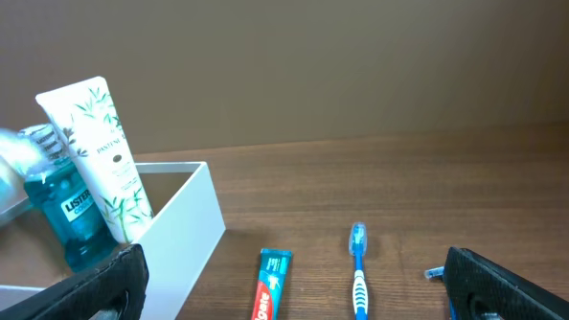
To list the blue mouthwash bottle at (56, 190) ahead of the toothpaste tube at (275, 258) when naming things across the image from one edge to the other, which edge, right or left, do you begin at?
left

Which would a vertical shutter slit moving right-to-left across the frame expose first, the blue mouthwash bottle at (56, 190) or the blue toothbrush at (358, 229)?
the blue toothbrush

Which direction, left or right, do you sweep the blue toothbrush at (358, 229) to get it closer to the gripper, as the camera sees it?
left

